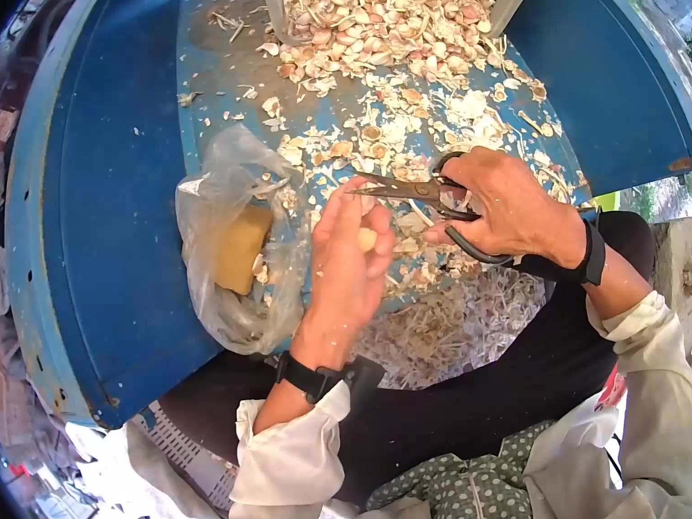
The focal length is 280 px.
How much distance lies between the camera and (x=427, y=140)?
1.100 ft

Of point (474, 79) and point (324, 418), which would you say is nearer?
point (324, 418)

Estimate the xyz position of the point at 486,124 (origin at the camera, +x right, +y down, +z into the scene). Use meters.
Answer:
(0.198, -0.194, 0.329)

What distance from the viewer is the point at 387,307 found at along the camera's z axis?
33.7cm

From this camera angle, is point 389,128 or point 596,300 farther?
point 389,128

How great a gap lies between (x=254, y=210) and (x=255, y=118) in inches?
5.57

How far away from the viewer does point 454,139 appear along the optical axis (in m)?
0.332

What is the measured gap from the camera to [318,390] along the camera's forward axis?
0.219m

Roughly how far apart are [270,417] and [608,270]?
1.114 feet

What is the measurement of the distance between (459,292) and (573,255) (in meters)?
0.345

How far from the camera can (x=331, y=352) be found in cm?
22.8

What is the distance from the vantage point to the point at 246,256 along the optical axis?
0.973 feet

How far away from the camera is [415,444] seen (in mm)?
276

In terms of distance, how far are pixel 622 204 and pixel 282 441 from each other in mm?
1270

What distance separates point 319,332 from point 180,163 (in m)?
0.302

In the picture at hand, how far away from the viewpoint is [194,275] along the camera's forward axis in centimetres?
22.6

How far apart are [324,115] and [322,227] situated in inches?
7.35

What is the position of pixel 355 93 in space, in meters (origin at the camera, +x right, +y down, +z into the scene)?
(0.009, -0.230, 0.338)

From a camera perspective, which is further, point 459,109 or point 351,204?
point 459,109

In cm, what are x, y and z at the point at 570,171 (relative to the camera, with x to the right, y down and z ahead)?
(36.9, -14.7, 33.2)

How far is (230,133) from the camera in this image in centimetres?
23.2
